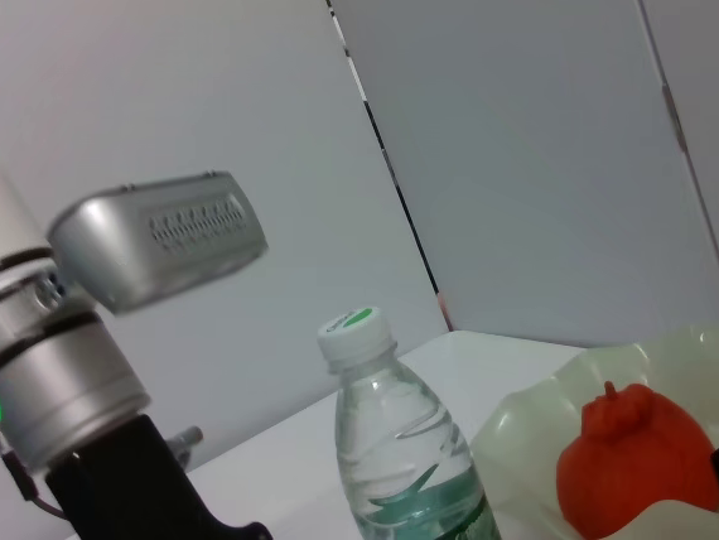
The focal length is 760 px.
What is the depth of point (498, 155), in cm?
70.5
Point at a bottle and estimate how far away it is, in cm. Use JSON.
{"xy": [397, 439], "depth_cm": 33.2}
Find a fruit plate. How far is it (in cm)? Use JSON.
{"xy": [700, 357], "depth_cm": 50.1}
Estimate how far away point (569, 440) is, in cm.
49.7
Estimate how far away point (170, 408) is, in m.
0.792
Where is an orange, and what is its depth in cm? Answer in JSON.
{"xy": [631, 452], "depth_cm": 40.4}
